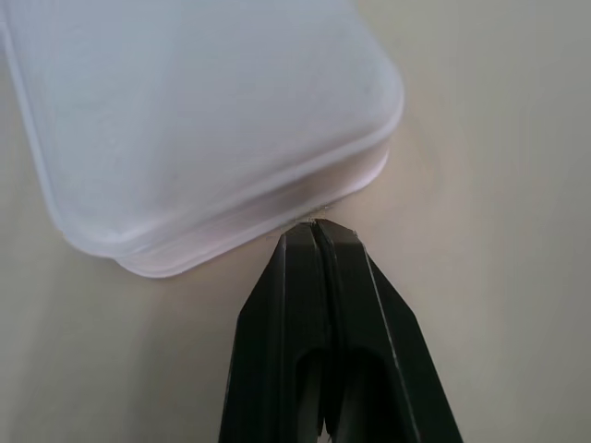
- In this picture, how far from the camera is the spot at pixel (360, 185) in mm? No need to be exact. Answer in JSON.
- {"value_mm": 106}
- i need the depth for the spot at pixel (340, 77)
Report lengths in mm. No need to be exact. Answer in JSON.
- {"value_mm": 90}
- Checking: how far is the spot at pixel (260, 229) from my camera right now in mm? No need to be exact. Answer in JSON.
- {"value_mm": 102}
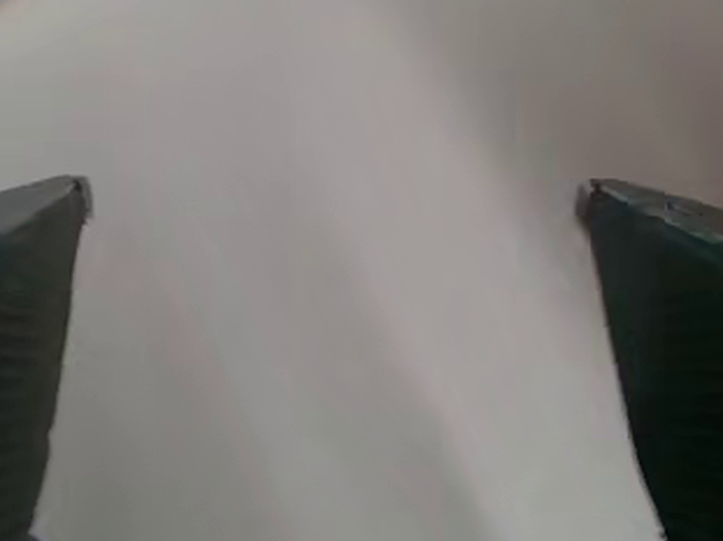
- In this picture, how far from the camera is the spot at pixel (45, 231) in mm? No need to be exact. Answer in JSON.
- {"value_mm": 83}
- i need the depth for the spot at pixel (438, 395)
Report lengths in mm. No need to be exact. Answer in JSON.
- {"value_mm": 181}
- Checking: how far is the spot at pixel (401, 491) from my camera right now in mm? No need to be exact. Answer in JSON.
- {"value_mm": 176}
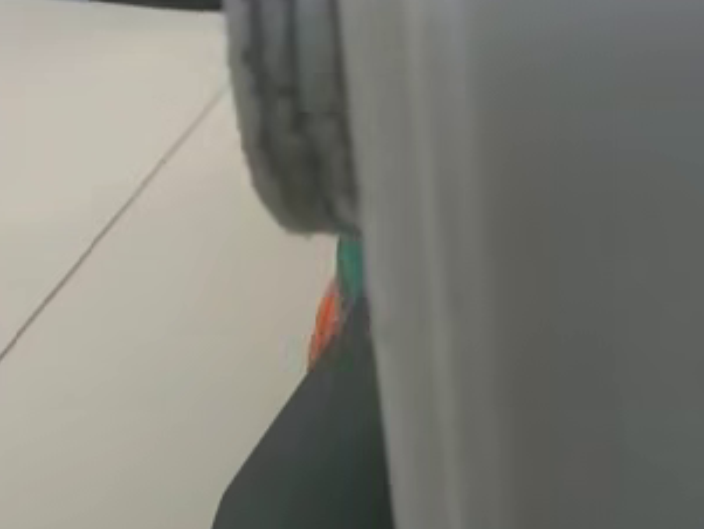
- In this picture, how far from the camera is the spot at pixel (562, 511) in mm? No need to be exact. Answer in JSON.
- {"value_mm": 63}
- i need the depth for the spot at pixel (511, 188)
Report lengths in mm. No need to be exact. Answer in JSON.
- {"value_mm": 58}
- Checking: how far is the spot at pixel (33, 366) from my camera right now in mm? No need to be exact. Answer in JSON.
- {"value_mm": 437}
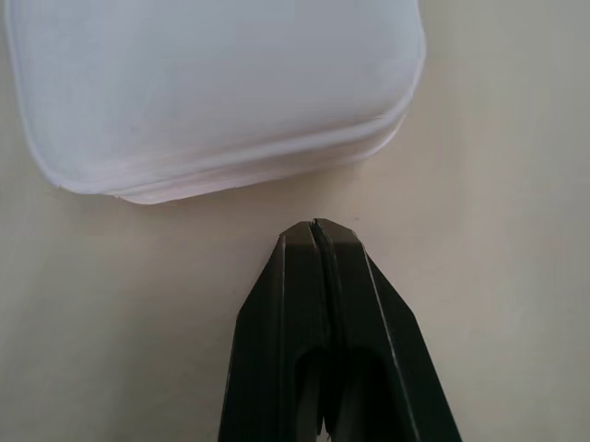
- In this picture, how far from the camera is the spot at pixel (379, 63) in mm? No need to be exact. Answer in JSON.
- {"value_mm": 83}
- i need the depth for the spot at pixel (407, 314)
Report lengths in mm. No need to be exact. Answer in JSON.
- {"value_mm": 62}
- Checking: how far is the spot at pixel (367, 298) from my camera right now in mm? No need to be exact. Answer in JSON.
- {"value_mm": 62}
